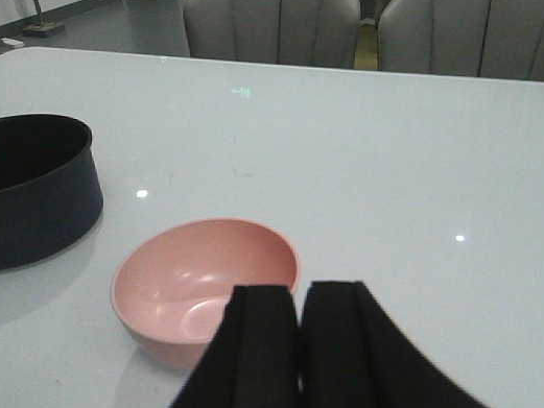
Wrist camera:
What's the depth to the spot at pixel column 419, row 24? 1.103 m
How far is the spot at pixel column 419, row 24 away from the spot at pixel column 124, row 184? 0.795 m
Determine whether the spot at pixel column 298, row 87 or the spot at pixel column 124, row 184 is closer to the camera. the spot at pixel column 124, row 184
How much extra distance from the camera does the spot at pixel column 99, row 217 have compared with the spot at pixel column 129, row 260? 0.152 m
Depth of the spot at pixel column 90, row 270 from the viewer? 0.477 m
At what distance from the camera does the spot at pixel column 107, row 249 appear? 0.500 m
